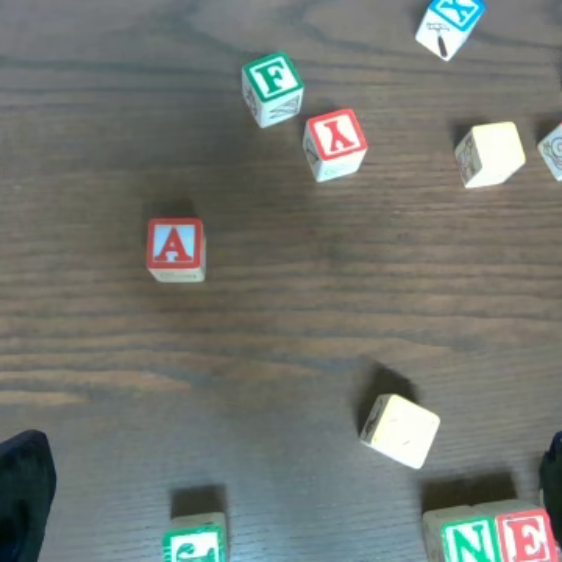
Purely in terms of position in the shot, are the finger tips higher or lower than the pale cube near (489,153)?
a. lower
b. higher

a

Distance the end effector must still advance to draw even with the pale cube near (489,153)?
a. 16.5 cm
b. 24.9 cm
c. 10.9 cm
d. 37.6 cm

b

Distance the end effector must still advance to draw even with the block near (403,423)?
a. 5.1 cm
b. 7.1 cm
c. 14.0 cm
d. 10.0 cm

c

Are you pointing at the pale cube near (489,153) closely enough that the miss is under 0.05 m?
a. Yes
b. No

b

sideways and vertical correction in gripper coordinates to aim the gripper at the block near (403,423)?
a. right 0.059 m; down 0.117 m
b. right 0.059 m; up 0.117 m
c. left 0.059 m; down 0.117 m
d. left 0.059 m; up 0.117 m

a

